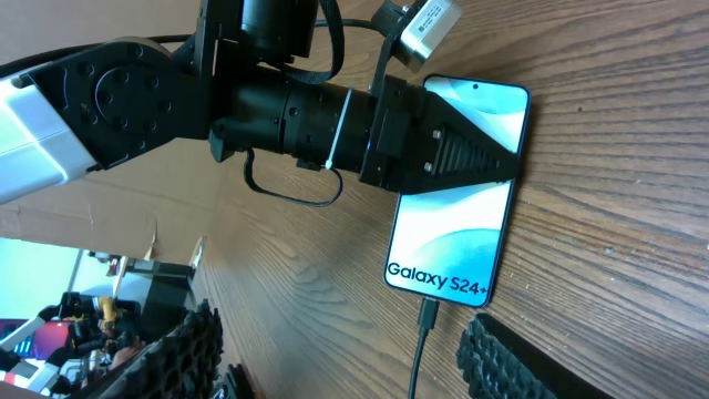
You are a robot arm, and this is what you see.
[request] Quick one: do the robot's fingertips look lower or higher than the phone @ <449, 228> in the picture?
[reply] lower
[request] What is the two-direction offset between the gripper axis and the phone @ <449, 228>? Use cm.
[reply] 7.0 to the right / 5.7 down
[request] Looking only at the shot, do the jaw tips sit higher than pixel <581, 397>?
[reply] yes
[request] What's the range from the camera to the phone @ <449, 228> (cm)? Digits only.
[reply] 26.0
